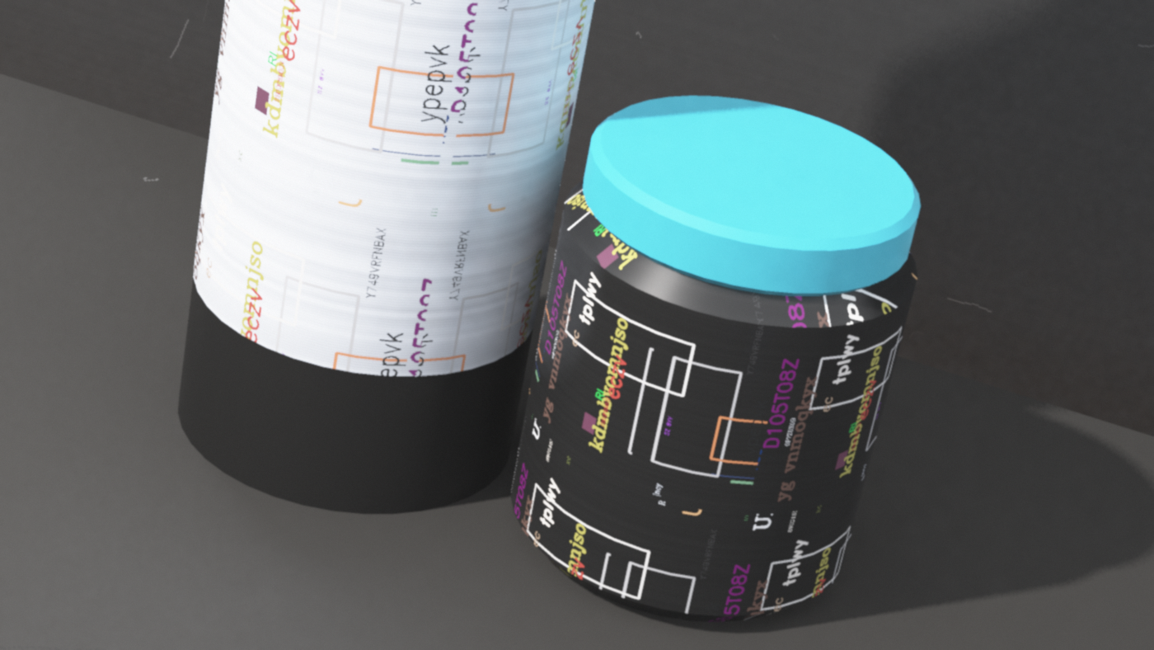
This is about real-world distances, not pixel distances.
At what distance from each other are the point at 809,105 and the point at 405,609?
0.268 meters

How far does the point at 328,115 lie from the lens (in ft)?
2.086

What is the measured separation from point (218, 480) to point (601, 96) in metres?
0.239

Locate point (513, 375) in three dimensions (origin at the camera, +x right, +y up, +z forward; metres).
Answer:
(-0.016, -0.013, 0.695)

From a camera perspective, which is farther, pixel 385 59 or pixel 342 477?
pixel 342 477

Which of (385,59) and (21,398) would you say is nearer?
(385,59)

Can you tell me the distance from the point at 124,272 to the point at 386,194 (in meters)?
0.156

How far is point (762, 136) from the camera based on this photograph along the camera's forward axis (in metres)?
0.666

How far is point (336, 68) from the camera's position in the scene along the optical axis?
0.630 metres

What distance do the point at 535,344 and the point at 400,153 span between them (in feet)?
0.492

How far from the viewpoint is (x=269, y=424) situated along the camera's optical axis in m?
0.677

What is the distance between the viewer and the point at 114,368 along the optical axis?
2.383 ft

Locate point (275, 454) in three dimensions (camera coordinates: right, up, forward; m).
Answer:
(-0.074, -0.032, 0.679)

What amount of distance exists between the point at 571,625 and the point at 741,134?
0.410 ft

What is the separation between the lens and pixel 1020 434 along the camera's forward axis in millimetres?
780

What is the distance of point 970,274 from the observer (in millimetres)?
857

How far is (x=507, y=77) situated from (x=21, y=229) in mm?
208

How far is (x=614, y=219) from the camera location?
2.078ft

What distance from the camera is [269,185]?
65.1 centimetres

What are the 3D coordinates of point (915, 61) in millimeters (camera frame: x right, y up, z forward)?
(103, 80, 835)
